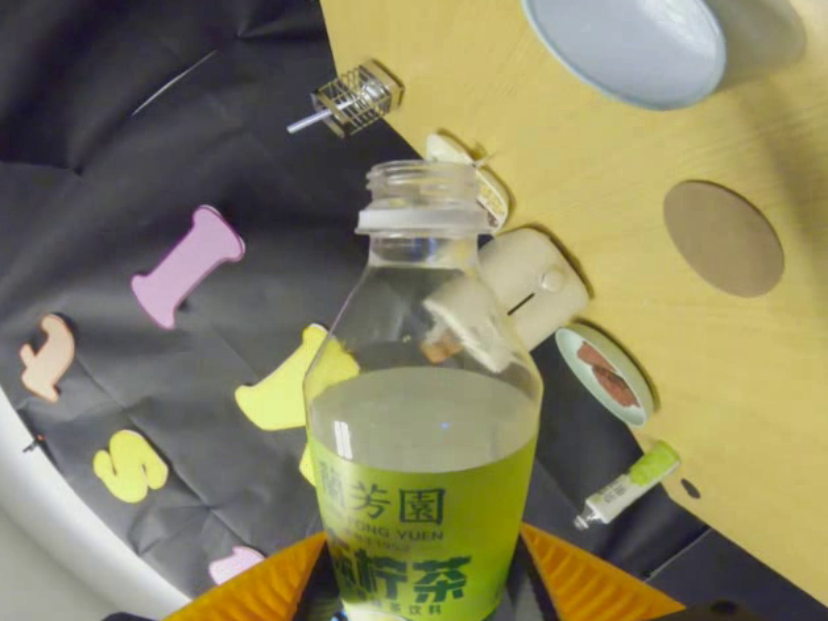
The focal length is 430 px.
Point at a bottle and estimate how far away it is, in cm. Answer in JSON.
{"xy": [419, 376], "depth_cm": 9.3}
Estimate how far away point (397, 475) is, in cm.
9.0
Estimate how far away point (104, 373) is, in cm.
88.0
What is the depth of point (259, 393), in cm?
89.1
